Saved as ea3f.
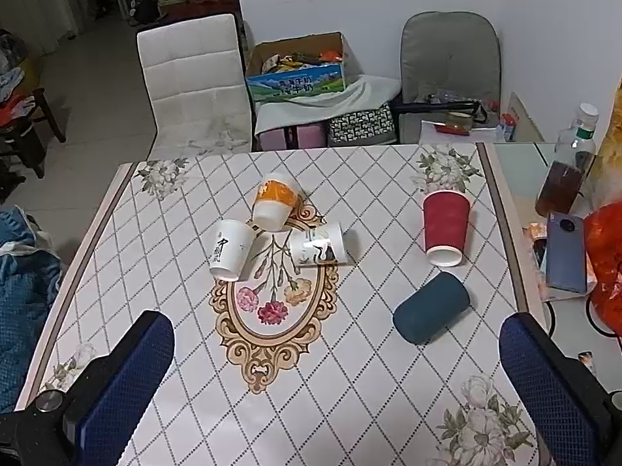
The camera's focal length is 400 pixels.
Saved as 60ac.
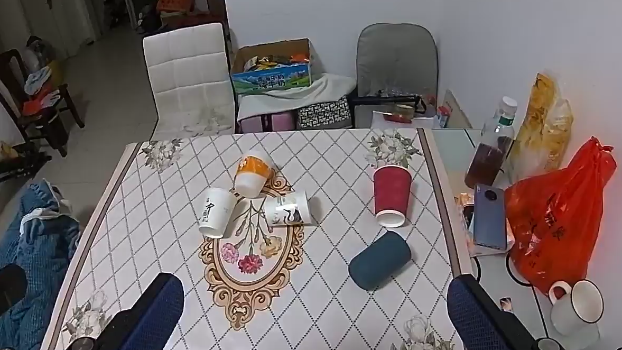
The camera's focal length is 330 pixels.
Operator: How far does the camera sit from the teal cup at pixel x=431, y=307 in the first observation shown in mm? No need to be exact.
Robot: The camera is 545 millimetres from the teal cup at pixel x=431, y=307 in the first observation shown.
